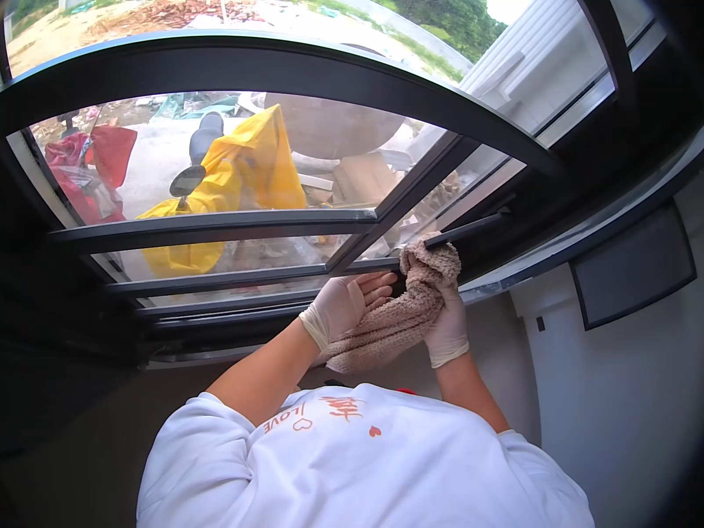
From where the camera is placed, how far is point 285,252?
4.009ft

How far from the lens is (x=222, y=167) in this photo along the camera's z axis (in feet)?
2.93

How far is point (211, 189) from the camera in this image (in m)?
0.83

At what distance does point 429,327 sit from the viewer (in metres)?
0.35

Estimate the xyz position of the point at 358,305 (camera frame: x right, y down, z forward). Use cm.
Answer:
(1.1, 6.5, 41.8)

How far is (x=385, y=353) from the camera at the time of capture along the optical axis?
38.3 centimetres

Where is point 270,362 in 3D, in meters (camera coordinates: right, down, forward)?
(-0.100, 0.123, 0.311)

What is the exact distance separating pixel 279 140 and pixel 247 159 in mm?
148

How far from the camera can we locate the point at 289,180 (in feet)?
4.00

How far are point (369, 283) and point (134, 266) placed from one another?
1.92 meters

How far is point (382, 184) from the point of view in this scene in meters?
1.92

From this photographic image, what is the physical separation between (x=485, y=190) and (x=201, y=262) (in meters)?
0.81

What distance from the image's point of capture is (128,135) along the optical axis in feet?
2.72

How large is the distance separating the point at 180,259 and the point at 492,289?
6.535 ft

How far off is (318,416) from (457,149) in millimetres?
234

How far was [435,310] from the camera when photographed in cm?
34.8

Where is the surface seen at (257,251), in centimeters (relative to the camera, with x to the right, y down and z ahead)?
(-44.4, -6.0, 122.5)
